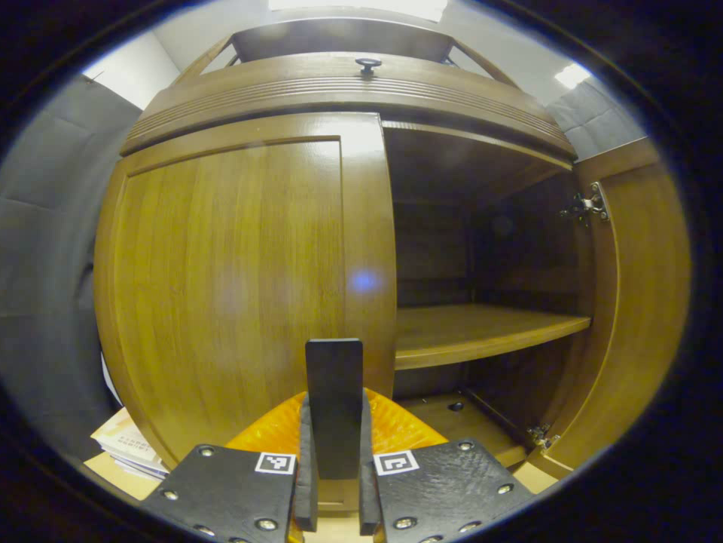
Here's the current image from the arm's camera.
The z-distance from the camera to the spot at column 170, row 325 is 150 mm.
The flat dark bar handle at column 334, row 400 and the spot at column 370, row 244 are 116 mm apart.
Looking at the flat dark bar handle at column 334, row 400 and the spot at column 414, row 229, the one further back is the spot at column 414, row 229.
Looking through the camera, the spot at column 370, row 244 is about 169 mm away.
The spot at column 242, row 169 has a depth from the camera of 161 mm.
In camera coordinates, the spot at column 433, row 143 has a depth of 218 mm.
